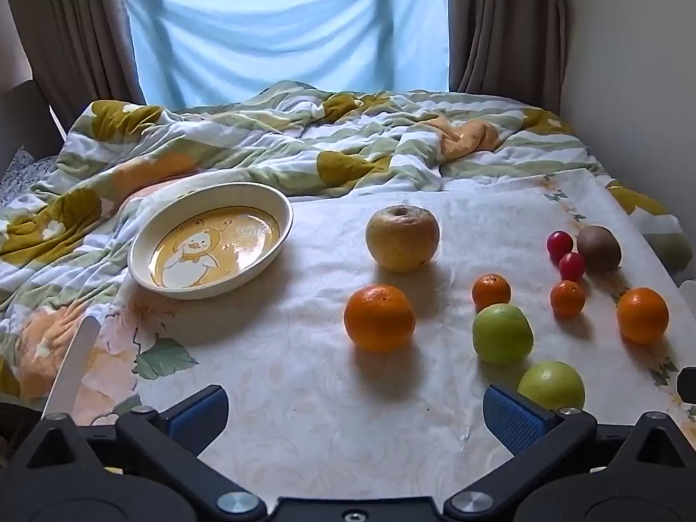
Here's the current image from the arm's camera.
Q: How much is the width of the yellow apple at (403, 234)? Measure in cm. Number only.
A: 6.8
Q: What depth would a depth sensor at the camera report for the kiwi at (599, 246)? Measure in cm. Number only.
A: 35.7
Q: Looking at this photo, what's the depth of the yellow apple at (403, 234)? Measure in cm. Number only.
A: 35.1
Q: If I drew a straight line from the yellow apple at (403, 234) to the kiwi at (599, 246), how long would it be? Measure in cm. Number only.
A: 21.2
